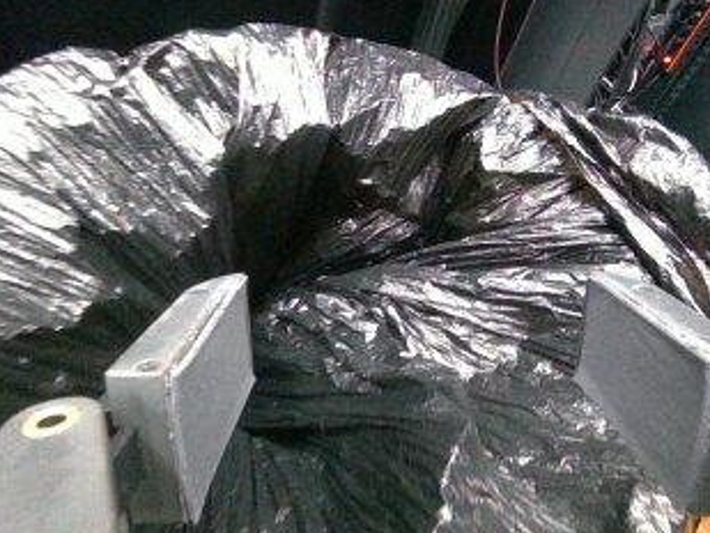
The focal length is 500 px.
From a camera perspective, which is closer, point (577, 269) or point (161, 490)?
point (161, 490)

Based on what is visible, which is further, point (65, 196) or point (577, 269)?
point (577, 269)

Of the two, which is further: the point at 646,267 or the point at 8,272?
the point at 646,267

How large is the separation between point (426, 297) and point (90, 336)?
0.345ft

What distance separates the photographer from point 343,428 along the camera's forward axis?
14.7cm

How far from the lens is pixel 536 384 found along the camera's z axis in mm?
153

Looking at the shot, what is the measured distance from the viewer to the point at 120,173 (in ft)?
0.486

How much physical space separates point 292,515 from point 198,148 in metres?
0.111

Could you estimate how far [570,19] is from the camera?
56.89 inches

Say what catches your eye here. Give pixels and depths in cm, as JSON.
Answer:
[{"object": "dark hollow", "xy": [290, 189], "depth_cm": 19.2}]

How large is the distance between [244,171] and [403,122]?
0.194 feet

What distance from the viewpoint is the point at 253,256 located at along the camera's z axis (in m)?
0.209

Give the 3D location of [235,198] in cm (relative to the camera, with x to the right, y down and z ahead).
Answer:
(-4.3, -2.4, 18.0)

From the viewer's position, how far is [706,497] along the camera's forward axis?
0.067 meters

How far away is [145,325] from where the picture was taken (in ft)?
0.533

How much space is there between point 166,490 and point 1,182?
0.103 meters

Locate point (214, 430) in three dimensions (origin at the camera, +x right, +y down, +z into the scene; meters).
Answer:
(-0.022, 0.026, 0.081)

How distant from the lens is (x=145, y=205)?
0.153m
